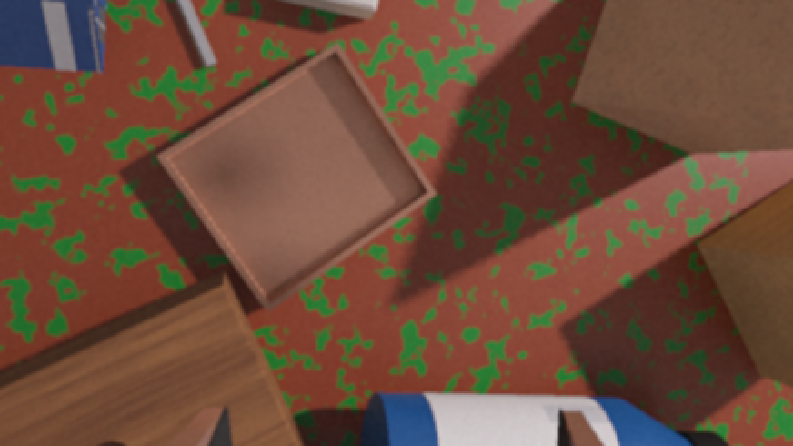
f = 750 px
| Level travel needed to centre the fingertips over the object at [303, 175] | 5 cm |
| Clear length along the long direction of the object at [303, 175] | 6 cm |
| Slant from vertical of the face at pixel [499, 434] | 41° |
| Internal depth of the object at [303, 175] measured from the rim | 1 cm |
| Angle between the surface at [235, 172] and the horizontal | 0° |
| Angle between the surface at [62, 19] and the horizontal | 52° |
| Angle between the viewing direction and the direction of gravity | 13° |
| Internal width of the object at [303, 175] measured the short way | 6 cm |
